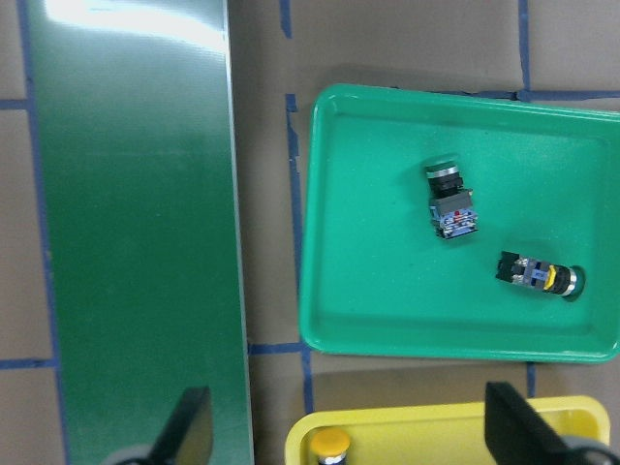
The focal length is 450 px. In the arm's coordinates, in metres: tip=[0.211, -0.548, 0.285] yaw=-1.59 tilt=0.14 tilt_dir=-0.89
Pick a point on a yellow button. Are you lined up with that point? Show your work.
Yellow button: pixel (330, 443)
Where the gripper would land: (294, 285)
Gap right in the picture ≈ 0.031 m
Gap up in the picture ≈ -0.151 m
Picture right, in the arm's axes = (cos(yaw), sin(yaw)) = (cos(-1.59), sin(-1.59)) = (-0.019, -1.000)
Picture up, in the arm's axes = (-sin(yaw), cos(yaw)) = (1.000, -0.019)
Move = gap right × picture right + gap up × picture up = 0.031 × (-0.019, -1.000) + (-0.151) × (1.000, -0.019) = (-0.152, -0.028) m
Goal = tip + move = (0.211, -0.548) + (-0.152, -0.028) = (0.059, -0.576) m
Length of the move = √((-0.152)² + (-0.028)²) = 0.155 m
Lined up (within 0.02 m)? 0.155 ≥ 0.02, so no
